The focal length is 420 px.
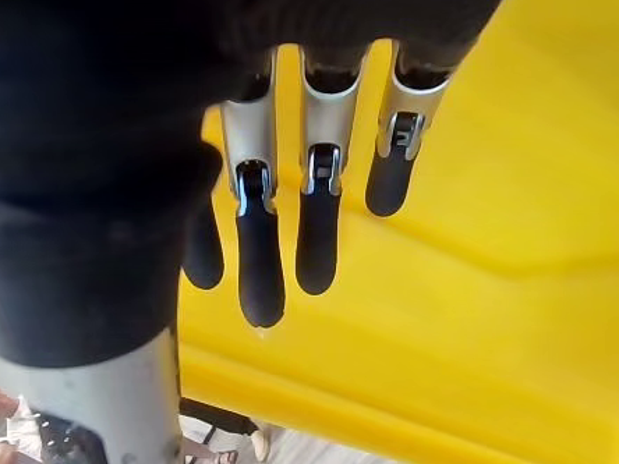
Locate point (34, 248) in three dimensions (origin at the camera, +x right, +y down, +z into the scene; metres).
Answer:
(-0.032, 0.002, 0.045)

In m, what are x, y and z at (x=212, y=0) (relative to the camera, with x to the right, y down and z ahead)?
(-0.011, -0.025, 0.048)

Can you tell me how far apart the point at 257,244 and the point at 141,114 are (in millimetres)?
78

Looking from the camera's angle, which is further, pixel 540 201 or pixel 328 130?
pixel 540 201

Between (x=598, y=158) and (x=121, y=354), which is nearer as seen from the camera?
(x=121, y=354)

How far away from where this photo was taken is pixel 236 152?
0.351 ft

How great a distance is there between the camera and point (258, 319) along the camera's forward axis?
13.3 cm

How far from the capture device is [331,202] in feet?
0.411

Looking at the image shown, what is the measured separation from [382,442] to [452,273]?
85 mm

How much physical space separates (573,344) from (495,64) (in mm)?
132

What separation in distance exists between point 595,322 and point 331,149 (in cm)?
16.0

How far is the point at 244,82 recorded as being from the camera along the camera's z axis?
0.196ft

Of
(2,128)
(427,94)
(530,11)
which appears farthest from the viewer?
(530,11)

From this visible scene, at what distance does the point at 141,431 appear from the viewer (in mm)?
60

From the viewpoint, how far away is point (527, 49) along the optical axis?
15.0 centimetres

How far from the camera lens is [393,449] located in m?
0.196

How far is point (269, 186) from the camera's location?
0.392 ft

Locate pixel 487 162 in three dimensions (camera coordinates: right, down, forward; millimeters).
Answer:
(63, -24, 166)

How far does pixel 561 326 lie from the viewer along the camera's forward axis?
20.0 centimetres

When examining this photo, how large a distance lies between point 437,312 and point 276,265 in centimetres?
9.5

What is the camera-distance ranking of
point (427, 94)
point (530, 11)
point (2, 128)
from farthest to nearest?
point (530, 11) > point (427, 94) > point (2, 128)

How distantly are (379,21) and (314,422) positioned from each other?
170mm

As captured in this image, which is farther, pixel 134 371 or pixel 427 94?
pixel 427 94
